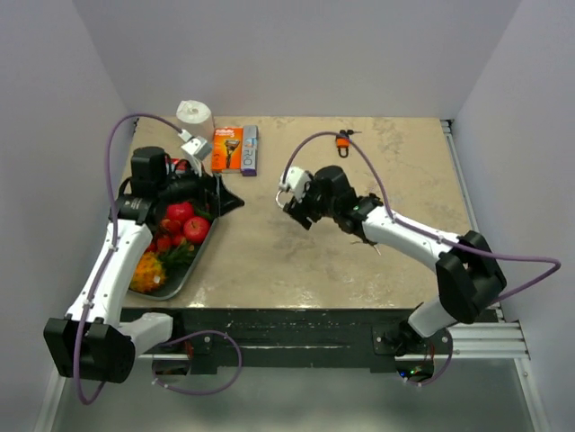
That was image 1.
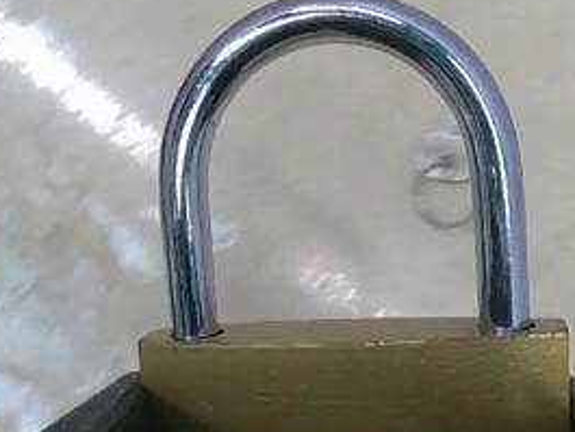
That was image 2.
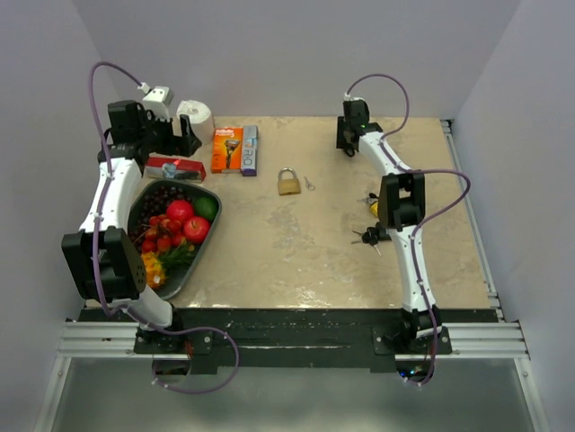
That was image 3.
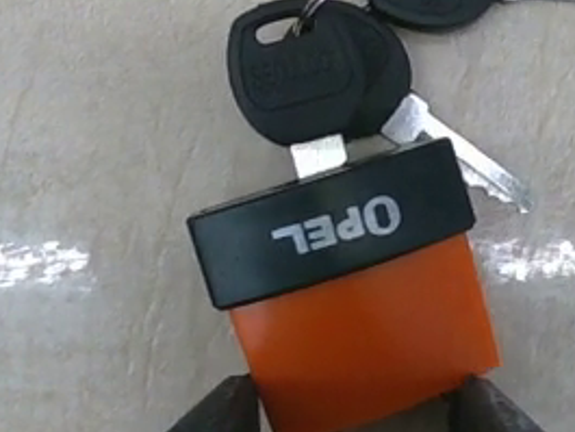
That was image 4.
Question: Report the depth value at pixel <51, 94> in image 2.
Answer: 28.9 cm or so.

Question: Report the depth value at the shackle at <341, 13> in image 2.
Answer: Estimated at 12.4 cm.

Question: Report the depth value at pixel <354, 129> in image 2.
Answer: 28.5 cm.

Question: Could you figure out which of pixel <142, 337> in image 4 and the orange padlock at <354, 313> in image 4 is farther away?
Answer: Pixel <142, 337> in image 4 is the farther one.

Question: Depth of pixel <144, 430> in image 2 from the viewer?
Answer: The depth is 13.1 cm.

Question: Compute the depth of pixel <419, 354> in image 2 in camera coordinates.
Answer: Depth: 12.0 cm.

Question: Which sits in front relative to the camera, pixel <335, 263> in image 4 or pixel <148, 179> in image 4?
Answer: Pixel <335, 263> in image 4.

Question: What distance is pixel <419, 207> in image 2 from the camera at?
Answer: 28.1 cm.

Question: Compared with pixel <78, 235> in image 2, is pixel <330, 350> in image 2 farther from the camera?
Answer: No

